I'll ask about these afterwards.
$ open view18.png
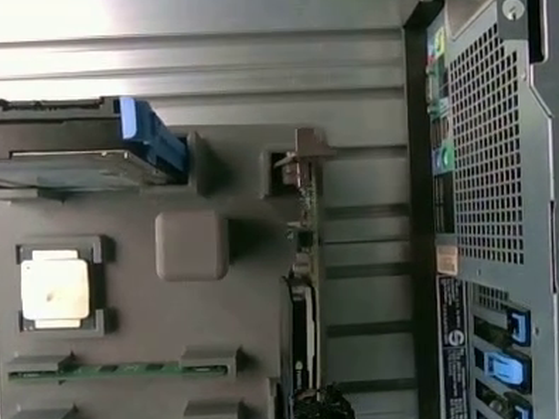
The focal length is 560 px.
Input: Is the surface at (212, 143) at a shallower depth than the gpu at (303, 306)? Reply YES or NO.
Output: NO
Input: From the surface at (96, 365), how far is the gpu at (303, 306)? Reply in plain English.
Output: Roughly 15.9 centimeters.
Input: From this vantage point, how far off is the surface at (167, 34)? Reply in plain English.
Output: Approximately 38.0 centimeters.
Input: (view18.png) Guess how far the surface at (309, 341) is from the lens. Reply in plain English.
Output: The depth is 29.3 centimeters.
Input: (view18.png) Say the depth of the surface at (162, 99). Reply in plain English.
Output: 37.9 centimeters from the camera.
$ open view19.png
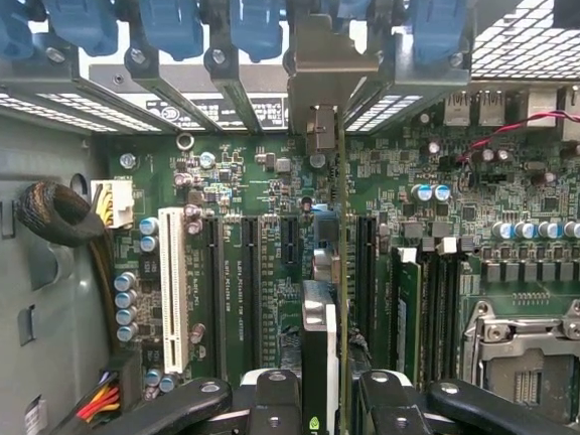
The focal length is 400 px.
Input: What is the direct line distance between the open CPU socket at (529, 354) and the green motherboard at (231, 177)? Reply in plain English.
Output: About 19.4 centimeters.
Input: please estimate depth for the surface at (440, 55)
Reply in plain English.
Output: 9.7 centimeters.
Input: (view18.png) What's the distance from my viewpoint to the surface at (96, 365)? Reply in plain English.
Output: Approximately 36.4 centimeters.
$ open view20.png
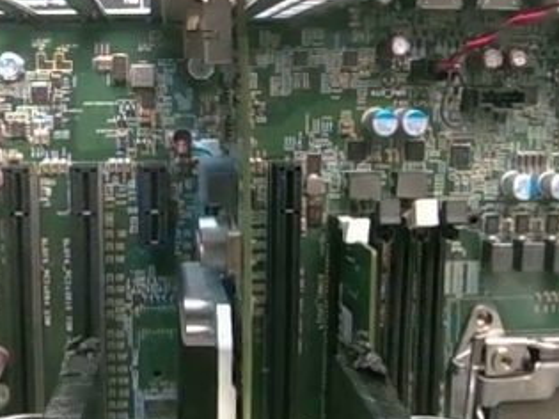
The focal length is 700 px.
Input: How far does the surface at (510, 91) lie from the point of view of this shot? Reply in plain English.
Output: That's 22.0 centimeters.
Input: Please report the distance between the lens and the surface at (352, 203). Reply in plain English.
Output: Depth: 22.9 centimeters.
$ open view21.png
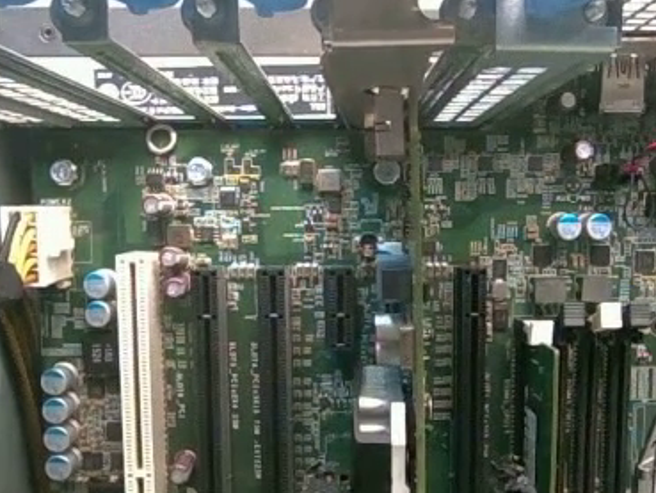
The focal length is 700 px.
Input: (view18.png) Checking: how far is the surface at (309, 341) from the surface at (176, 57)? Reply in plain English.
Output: Somewhere around 21.0 centimeters.
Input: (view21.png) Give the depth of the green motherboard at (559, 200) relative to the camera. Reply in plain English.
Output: Around 21.8 centimeters.
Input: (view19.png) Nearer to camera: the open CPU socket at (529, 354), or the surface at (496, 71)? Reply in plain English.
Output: It's the surface at (496, 71).
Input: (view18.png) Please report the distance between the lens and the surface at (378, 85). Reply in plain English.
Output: 38.0 centimeters, roughly.
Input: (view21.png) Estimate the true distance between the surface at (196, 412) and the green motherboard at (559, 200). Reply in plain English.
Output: The distance is about 13.4 centimeters.
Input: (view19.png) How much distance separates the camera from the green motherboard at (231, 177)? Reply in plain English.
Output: 21.3 centimeters.
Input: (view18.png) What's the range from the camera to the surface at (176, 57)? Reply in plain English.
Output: It's about 38.0 centimeters away.
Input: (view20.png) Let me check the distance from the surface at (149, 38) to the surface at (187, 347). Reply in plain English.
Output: 10.0 centimeters or so.
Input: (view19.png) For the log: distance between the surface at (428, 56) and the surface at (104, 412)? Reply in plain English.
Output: Just about 20.4 centimeters.
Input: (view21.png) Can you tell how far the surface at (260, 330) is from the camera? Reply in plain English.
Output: That's 22.2 centimeters.
